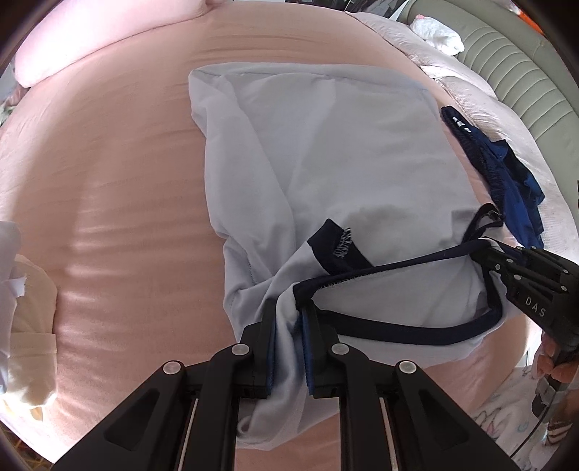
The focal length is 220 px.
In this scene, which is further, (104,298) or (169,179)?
(169,179)

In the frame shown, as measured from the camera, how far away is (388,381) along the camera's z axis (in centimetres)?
6.3

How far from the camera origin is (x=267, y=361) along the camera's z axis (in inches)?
2.89

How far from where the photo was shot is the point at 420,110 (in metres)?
0.228

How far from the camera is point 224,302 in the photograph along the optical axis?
0.126m

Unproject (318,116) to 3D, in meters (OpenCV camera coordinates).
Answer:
(0.030, -0.130, 0.194)

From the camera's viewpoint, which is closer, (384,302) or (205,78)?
(384,302)

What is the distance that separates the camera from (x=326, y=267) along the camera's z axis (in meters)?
0.128

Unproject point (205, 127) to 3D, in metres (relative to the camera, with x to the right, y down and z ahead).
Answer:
(-0.078, -0.113, 0.177)

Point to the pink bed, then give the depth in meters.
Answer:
(108, 180), 0.151 meters

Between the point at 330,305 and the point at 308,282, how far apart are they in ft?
0.116

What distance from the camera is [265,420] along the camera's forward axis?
0.069m

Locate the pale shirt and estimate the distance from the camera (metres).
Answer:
(325, 163), 0.175 metres

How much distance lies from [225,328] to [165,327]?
4.2 cm

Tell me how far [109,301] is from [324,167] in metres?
0.199

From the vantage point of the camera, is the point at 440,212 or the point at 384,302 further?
the point at 440,212

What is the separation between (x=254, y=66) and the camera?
21.9cm

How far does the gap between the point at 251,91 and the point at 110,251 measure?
0.212 metres

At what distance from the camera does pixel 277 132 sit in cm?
18.4
